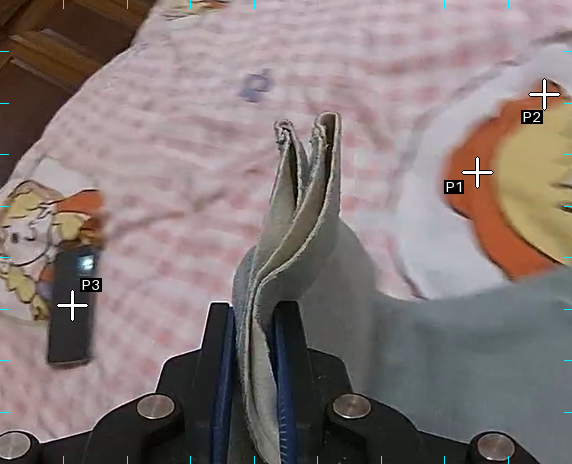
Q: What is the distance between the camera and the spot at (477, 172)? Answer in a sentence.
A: That's 33.3 centimetres.
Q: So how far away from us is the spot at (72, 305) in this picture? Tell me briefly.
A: 55.0 centimetres, roughly.
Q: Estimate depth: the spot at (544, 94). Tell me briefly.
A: 33.7 centimetres or so.
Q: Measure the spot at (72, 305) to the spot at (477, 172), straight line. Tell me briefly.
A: Around 49.1 centimetres, point to point.
